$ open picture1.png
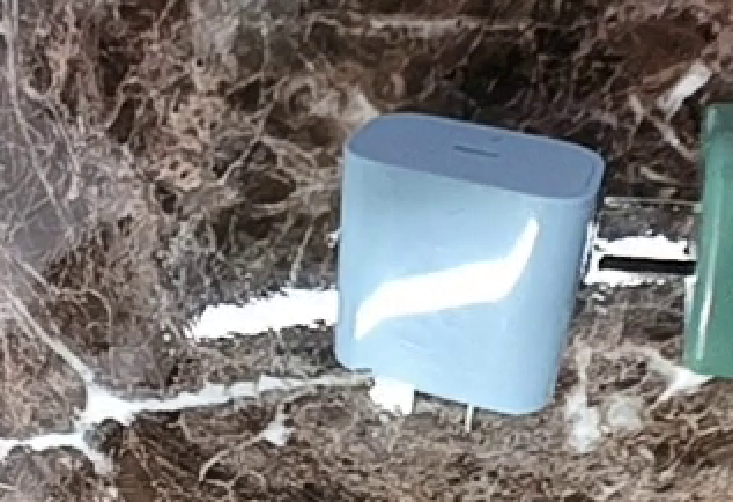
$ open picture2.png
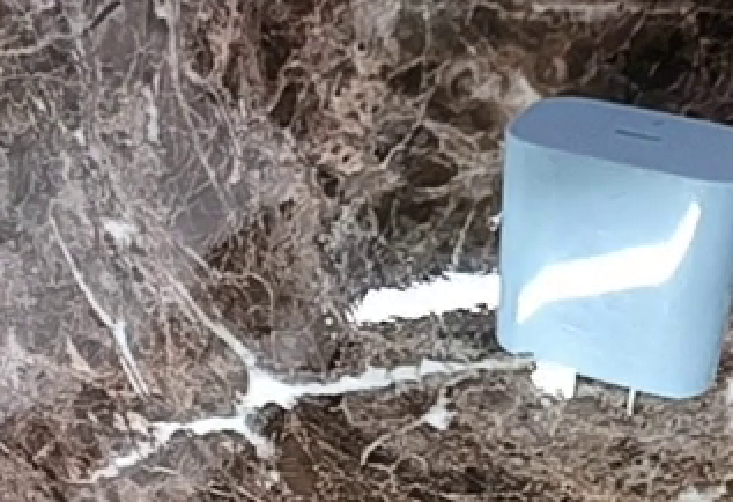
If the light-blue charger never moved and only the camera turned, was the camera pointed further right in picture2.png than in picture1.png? no
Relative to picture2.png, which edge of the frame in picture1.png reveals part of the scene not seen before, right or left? right
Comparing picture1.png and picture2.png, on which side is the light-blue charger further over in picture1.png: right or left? left
